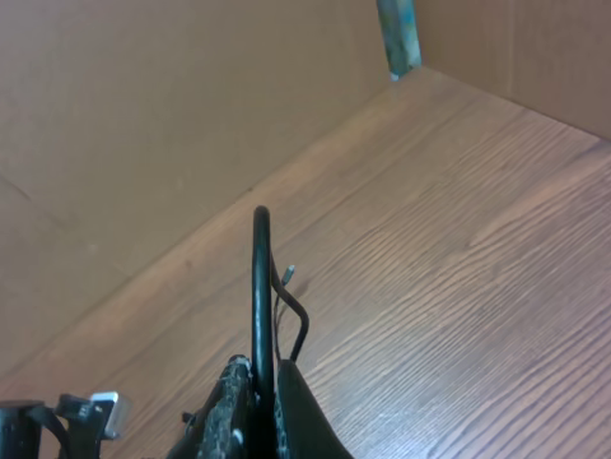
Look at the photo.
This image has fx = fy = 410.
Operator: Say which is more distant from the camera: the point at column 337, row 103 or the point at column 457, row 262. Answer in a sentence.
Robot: The farther one is the point at column 337, row 103.
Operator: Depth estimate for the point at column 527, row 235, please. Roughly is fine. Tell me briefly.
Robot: Depth: 23 in.
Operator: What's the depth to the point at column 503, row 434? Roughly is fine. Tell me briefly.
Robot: Looks like 18 in.
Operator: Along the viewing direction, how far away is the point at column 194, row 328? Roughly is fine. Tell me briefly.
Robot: 27 in or so.
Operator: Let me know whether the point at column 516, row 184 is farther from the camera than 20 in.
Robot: yes
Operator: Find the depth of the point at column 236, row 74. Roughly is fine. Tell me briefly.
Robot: About 27 in.
